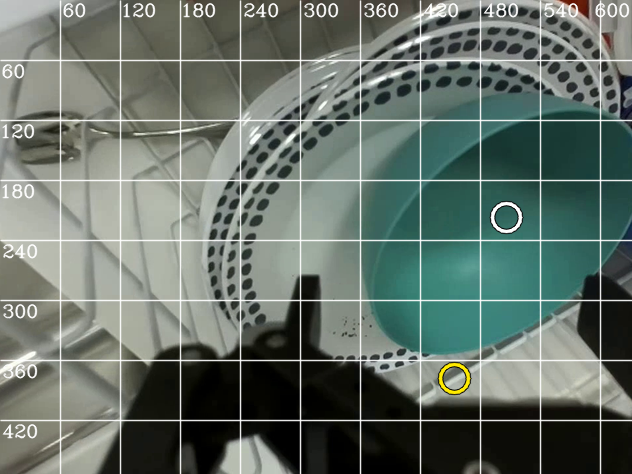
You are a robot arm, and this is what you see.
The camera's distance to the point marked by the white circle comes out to 322 mm.
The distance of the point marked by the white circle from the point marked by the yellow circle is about 235 mm.
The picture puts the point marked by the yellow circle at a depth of 492 mm.
